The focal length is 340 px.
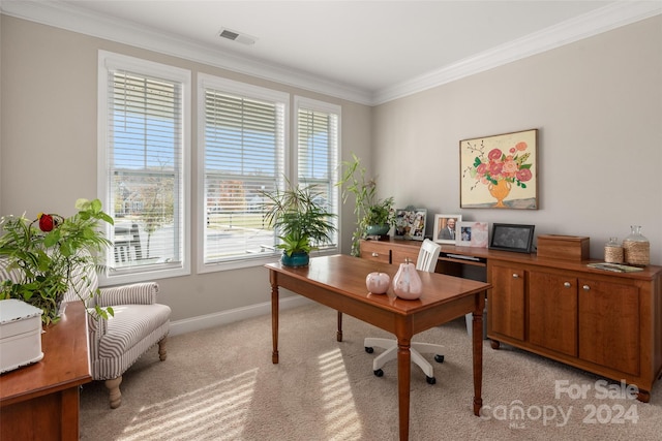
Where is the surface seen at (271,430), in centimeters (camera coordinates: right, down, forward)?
(-33, 116, 188)

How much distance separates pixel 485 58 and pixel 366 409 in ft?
11.1

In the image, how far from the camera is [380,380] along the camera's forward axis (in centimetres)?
239

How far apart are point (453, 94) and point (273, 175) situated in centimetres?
219

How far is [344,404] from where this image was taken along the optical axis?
2.11 meters

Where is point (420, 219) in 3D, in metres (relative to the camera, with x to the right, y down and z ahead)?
(1.04, -0.01, 3.95)

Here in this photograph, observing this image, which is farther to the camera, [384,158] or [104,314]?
[384,158]

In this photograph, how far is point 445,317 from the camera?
182cm

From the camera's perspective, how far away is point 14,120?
2.51 m

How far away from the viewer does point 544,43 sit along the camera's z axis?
3.01m

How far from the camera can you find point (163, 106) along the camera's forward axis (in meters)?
3.15

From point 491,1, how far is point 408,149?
189 cm

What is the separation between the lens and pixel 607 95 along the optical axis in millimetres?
2697

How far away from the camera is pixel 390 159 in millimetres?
4488

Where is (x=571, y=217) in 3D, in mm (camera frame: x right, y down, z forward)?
(2071, -27, 2928)

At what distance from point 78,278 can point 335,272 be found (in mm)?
1861

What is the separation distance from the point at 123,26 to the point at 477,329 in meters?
3.56

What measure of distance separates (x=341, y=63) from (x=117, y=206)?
263 cm

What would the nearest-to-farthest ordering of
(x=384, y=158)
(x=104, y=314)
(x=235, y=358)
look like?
(x=104, y=314) < (x=235, y=358) < (x=384, y=158)

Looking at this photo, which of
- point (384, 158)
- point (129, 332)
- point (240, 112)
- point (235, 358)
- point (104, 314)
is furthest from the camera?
point (384, 158)

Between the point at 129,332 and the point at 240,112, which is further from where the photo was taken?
the point at 240,112

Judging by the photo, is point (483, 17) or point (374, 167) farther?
point (374, 167)

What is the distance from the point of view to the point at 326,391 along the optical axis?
2.25 m
